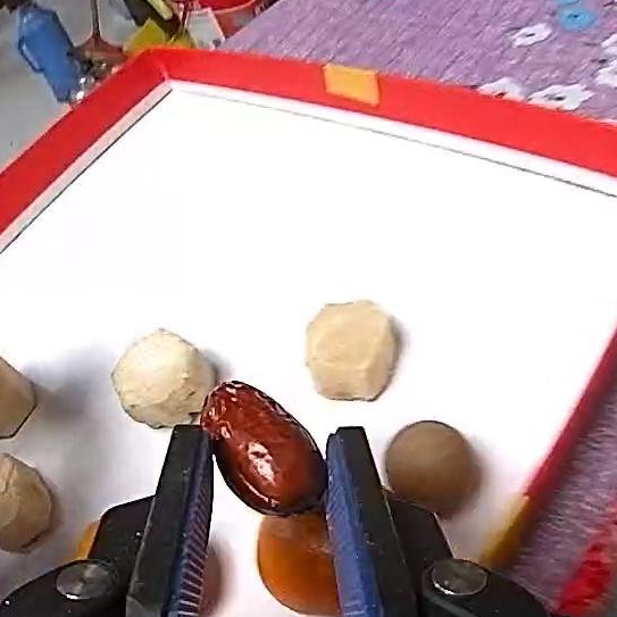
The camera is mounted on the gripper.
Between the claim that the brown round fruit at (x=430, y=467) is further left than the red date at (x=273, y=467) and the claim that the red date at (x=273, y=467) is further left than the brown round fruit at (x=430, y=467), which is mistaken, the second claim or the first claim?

The first claim

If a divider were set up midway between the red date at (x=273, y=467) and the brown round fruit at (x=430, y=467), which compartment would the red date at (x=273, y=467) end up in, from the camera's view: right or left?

Left

